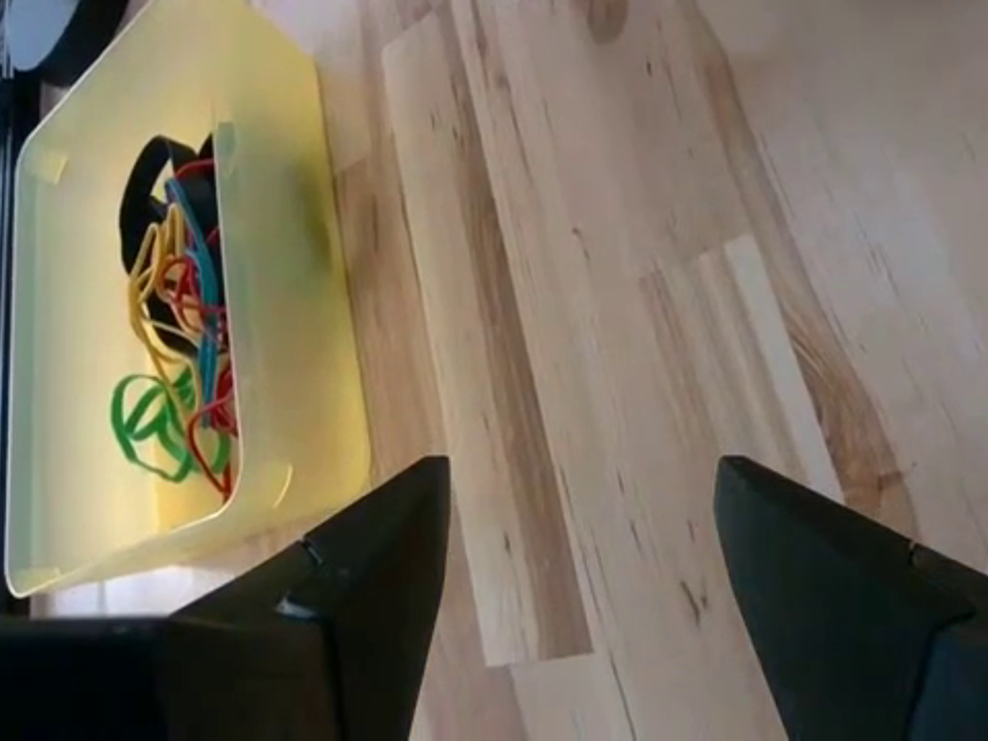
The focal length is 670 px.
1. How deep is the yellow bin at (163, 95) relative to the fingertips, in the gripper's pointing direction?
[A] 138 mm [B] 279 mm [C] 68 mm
[B] 279 mm
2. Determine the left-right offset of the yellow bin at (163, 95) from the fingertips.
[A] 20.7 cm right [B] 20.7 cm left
[B] 20.7 cm left
